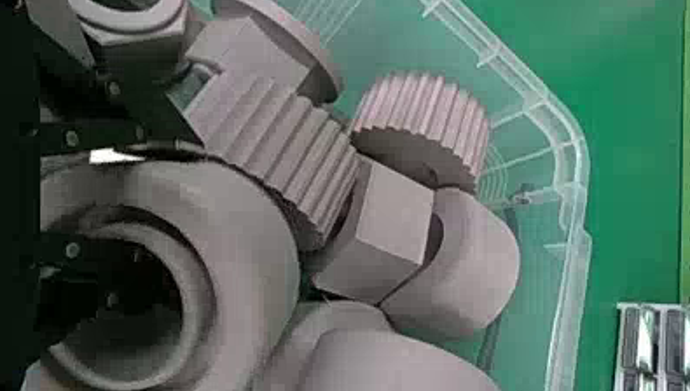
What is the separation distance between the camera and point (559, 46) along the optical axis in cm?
54.4

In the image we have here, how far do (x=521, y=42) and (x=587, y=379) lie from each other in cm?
42.5

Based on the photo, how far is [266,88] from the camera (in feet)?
0.609

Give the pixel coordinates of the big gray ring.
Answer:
[247,219]

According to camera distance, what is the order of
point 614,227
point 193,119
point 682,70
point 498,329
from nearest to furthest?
point 193,119
point 498,329
point 614,227
point 682,70

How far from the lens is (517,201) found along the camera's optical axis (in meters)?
0.278

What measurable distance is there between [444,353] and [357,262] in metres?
0.077

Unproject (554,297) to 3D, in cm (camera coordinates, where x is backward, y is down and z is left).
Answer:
(-21.3, 5.9, -12.1)

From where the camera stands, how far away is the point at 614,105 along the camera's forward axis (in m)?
0.580

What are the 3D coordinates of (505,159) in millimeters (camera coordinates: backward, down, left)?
(-295, -28, -127)

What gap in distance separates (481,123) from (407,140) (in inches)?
2.27

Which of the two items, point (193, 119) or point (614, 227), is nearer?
point (193, 119)

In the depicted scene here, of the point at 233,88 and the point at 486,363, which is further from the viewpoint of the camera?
the point at 486,363

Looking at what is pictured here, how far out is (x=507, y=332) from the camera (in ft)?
0.742

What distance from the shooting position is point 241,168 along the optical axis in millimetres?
169

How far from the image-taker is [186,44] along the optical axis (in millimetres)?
243

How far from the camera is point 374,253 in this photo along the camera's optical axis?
0.217 m

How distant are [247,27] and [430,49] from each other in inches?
4.45
